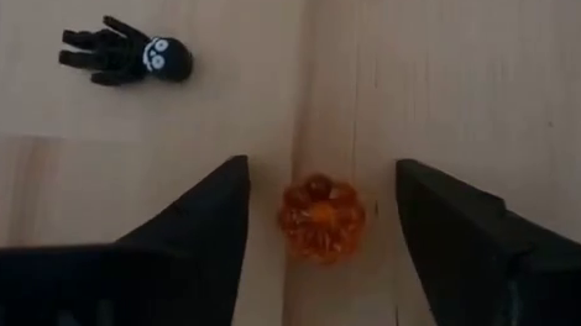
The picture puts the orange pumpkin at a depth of 10.5 centimeters.
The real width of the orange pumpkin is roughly 2.2 centimeters.
